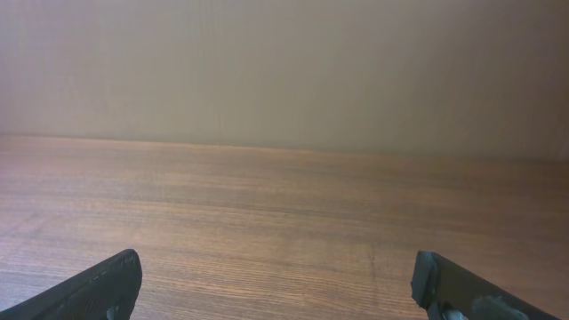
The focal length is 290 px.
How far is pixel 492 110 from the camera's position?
57.5 cm

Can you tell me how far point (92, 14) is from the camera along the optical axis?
0.578m

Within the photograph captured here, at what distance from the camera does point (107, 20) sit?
0.579 m

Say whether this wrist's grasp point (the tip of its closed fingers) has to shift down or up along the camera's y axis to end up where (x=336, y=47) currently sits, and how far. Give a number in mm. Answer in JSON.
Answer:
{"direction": "up", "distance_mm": 252}

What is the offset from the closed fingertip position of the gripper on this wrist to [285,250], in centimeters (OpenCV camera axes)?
(0.6, 7.8, 26.5)

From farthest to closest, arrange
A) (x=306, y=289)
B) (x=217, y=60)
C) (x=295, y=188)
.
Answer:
(x=217, y=60) → (x=295, y=188) → (x=306, y=289)

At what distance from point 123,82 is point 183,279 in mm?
499

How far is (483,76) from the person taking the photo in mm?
551

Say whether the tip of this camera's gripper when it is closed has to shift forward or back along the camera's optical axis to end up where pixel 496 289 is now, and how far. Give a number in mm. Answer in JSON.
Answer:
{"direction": "back", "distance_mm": 27}

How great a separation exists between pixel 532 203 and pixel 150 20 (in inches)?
29.78

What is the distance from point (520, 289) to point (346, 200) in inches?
9.03

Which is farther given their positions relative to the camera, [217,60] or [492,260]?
[217,60]

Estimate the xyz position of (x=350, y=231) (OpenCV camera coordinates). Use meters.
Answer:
(0.094, 0.098, 0.391)

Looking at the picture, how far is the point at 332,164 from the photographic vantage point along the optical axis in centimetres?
57.1

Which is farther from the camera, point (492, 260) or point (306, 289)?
point (492, 260)

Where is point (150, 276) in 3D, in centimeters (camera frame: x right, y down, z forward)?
(-14.8, 13.2, 32.3)

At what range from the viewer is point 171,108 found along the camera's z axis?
25.47 inches

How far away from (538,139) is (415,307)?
53.2 cm

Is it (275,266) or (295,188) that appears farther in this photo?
(295,188)

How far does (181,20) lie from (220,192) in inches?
13.90

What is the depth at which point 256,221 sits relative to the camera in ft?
1.347

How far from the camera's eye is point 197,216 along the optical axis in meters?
0.421

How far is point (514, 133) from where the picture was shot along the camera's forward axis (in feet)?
1.932

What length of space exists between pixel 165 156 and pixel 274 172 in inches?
9.39

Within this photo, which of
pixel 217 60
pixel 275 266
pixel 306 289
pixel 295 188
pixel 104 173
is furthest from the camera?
pixel 217 60

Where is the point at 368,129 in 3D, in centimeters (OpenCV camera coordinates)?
(18.7, -6.5, 61.9)

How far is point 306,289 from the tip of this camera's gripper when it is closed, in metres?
0.238
